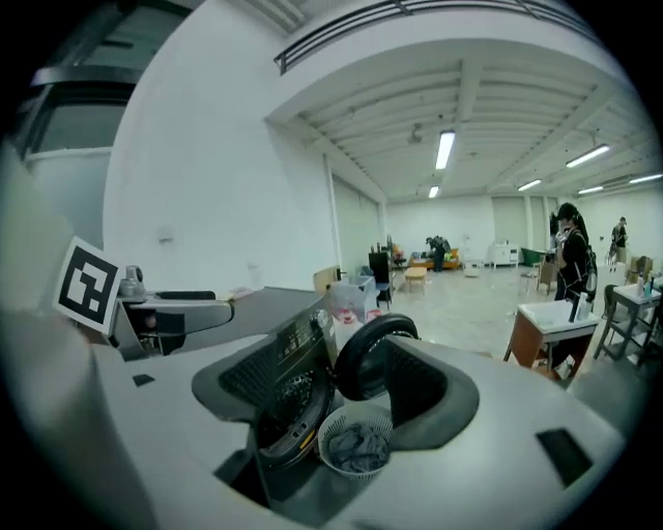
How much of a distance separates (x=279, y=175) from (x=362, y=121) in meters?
1.377

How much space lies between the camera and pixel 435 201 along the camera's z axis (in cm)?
480.4

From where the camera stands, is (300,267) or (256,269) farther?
(300,267)

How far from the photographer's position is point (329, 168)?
2.227m

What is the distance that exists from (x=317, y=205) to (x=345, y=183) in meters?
1.553

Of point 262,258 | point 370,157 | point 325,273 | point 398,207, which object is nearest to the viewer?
point 262,258

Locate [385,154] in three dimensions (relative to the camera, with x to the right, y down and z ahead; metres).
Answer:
(1.032, -2.020, 2.505)

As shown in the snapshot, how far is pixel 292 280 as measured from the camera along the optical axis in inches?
61.10

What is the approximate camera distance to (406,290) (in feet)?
12.103

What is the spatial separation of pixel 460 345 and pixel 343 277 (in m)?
1.779

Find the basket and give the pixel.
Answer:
(356, 442)

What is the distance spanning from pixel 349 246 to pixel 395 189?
3048 mm

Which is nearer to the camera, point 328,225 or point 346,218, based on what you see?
point 328,225

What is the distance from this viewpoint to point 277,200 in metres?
1.393

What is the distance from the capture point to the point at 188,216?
75.5 cm

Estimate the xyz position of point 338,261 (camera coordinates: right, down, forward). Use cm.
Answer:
(11.0, -1.0, 234.0)

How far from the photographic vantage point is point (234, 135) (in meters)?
0.951

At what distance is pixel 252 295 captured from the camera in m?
0.686
